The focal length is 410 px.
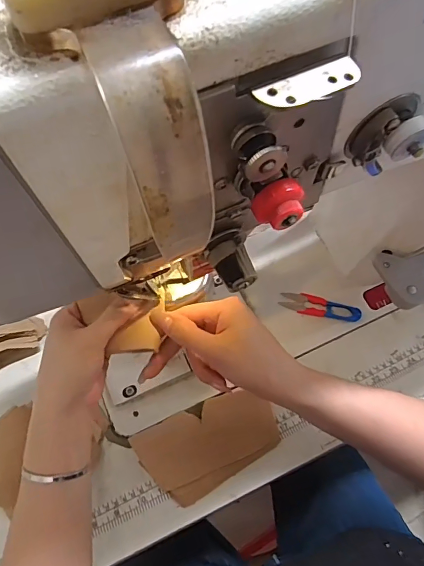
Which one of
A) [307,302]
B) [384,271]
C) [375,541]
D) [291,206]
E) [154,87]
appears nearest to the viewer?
[154,87]

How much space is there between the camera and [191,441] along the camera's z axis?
18.36 inches

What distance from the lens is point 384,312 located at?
0.522 meters

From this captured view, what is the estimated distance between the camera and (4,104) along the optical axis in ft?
0.358

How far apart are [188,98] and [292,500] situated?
626mm

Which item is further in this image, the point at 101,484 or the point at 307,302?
the point at 307,302

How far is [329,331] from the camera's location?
0.520 m

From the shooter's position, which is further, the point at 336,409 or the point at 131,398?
the point at 131,398

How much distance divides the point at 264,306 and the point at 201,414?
0.524ft

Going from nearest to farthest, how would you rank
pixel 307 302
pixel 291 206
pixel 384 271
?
pixel 291 206 → pixel 384 271 → pixel 307 302

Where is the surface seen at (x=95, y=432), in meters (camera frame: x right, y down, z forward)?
(-0.137, 0.176, 0.478)

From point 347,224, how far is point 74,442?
383 mm

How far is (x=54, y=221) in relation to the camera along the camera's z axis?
15.7cm

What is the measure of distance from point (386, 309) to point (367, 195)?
0.162 meters

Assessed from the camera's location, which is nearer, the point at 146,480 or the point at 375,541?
the point at 375,541

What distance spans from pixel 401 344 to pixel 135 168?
19.34 inches

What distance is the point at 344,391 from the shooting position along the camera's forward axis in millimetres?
338

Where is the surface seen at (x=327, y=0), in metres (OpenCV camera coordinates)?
(0.036, -0.087, 0.125)

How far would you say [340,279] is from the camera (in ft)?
1.775

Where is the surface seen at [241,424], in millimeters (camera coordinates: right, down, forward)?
(34, 163, 469)

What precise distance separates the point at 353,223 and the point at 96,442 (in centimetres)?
39.8

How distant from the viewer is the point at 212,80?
0.428 ft

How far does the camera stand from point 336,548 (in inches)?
12.44
